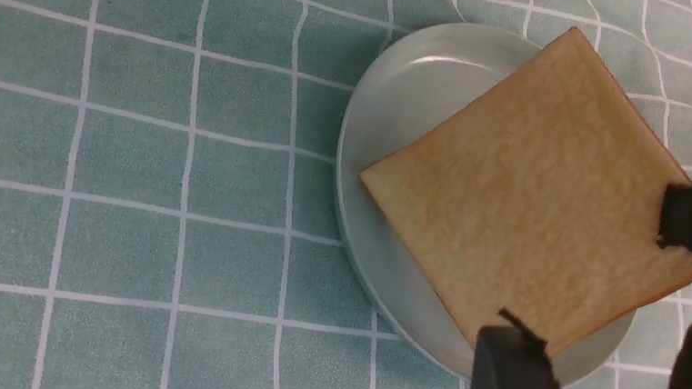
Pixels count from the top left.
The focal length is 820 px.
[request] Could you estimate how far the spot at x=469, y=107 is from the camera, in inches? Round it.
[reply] 14in.
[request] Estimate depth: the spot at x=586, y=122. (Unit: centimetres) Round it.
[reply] 33cm.
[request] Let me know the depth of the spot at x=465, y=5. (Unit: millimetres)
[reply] 442mm.
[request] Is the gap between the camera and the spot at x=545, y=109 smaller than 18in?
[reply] Yes.
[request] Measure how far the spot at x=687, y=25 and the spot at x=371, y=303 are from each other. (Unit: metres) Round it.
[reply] 0.30m.
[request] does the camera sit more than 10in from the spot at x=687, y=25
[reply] Yes.
